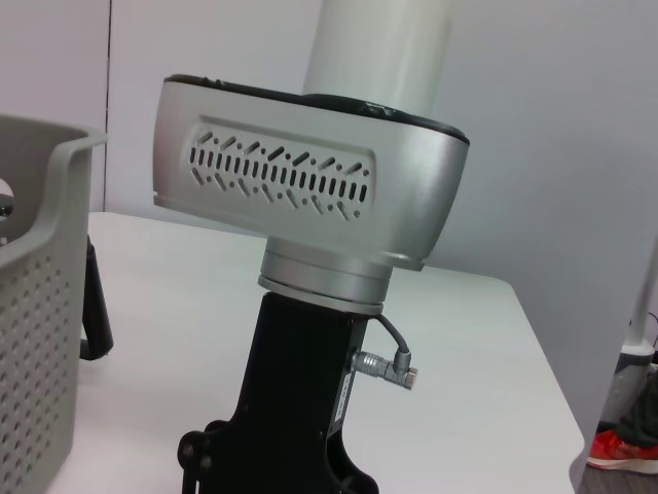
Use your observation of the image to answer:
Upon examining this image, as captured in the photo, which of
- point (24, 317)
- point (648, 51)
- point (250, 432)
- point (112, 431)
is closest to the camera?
point (250, 432)

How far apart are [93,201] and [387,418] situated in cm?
60.1

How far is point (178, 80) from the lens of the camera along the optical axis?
0.701 feet

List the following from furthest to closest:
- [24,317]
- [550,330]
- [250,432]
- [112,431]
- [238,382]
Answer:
[550,330]
[238,382]
[112,431]
[24,317]
[250,432]

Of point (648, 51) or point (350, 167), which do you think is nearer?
point (350, 167)

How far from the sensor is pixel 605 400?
90.1 cm

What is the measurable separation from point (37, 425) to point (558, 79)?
71.4 cm

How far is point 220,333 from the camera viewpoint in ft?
1.824

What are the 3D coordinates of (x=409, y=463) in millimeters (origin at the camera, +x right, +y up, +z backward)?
(57, -139, -413)

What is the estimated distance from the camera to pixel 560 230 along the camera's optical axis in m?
0.841

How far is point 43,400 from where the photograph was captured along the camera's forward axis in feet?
1.033

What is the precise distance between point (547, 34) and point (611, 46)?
78 mm

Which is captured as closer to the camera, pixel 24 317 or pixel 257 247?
pixel 24 317

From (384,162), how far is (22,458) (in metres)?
0.228

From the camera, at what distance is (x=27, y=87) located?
860 mm

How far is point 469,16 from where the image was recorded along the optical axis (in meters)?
0.784

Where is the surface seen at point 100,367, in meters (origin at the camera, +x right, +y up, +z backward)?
(-0.167, -0.088, -0.474)

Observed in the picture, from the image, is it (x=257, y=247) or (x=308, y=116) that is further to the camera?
(x=257, y=247)

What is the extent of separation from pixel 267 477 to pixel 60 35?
782 millimetres

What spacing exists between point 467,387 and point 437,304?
0.191m

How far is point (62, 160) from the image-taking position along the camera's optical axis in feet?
0.920

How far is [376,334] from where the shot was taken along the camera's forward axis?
0.602 m

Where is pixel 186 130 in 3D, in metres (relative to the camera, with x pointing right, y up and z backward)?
(-0.046, 0.041, -0.213)
